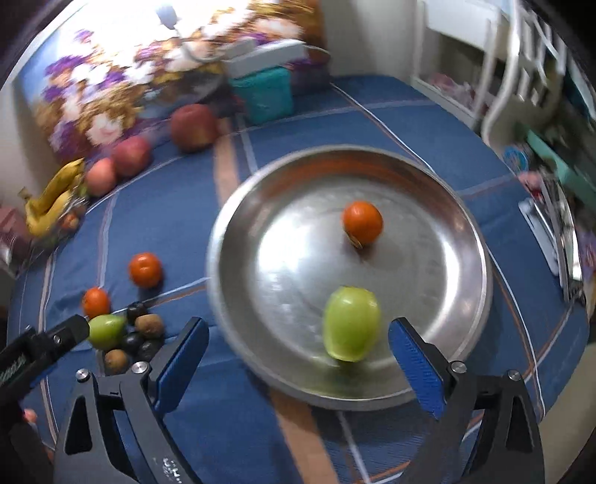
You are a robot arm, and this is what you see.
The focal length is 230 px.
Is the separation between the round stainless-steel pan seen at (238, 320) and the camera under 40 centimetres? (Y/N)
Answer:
Y
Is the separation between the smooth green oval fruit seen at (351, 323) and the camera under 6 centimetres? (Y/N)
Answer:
N
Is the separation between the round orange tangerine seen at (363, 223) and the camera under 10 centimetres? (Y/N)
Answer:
N
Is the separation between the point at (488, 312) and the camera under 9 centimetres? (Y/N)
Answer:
N
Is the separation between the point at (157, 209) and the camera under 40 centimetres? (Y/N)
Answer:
Y
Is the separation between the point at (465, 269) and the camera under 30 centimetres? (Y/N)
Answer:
Y
